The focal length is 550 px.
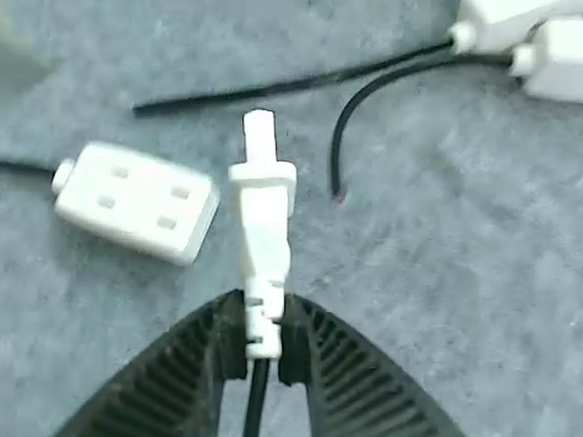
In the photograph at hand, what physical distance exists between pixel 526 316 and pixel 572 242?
0.117 ft

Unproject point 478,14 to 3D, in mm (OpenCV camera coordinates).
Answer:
(70, -76, 204)

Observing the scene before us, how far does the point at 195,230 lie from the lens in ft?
0.64

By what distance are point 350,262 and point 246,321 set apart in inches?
3.81

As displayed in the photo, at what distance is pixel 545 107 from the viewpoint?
0.743 ft

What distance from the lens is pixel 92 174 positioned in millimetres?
199

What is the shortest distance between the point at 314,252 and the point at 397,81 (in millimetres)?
81

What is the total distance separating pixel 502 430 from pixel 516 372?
0.02m

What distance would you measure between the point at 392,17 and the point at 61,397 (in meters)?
0.20

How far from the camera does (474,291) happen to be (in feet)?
0.69

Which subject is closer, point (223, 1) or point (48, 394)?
point (48, 394)

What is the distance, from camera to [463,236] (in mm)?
218

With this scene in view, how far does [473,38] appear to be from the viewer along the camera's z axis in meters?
0.21

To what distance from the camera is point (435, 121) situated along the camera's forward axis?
229 millimetres

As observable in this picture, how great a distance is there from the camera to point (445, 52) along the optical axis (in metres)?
0.23

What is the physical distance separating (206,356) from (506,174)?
6.29 inches

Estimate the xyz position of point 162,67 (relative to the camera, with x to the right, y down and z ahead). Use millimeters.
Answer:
(-56, -65, 243)

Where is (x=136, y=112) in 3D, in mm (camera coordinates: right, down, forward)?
(-65, -45, 236)

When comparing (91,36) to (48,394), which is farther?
(91,36)

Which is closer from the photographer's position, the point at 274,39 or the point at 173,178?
the point at 173,178

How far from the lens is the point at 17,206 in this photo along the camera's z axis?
0.23 meters
